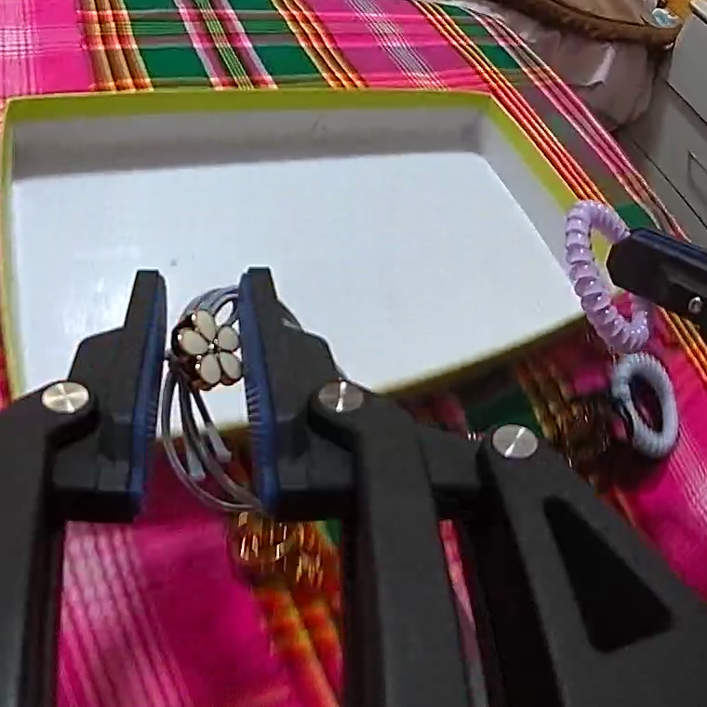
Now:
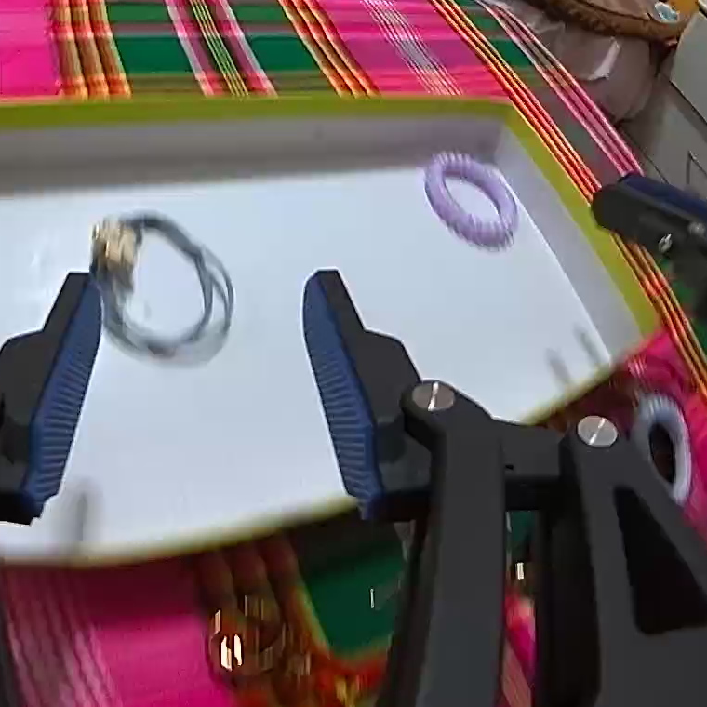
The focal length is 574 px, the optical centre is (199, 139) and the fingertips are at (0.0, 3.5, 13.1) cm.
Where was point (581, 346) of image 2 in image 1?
[558, 302]
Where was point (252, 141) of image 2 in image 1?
[263, 128]
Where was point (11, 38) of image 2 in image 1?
[49, 49]
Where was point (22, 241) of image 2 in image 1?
[70, 212]
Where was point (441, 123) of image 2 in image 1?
[425, 111]
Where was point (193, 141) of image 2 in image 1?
[214, 128]
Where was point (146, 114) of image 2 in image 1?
[174, 105]
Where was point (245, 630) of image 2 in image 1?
[262, 530]
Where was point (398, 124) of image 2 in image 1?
[388, 113]
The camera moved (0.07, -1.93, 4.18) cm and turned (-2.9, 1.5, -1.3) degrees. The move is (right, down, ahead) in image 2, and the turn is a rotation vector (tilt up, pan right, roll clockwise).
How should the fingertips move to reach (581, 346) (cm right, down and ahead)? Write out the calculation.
In image 1: (558, 302)
Lens distortion: too large to triangulate
Estimated depth ≈ 21.3 cm
Right of the camera ≈ 18.0 cm
Down from the camera ≈ 9.8 cm
Offset = (right, down, depth) − fingertips = (18.0, 9.8, 21.3) − (0.0, 3.5, 13.1) = (18.0, 6.3, 8.2) cm
If I closed now, would that point be between the fingertips? no
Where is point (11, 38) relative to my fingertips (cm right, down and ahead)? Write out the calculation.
In image 1: (49, 49)
Lens distortion: too large to triangulate
Estimated depth ≈ 27.8 cm
Right of the camera ≈ -9.6 cm
Down from the camera ≈ -5.1 cm
Offset = (right, down, depth) − fingertips = (-9.6, -5.1, 27.8) − (0.0, 3.5, 13.1) = (-9.6, -8.6, 14.7) cm
If I closed now, would that point be between the fingertips? no
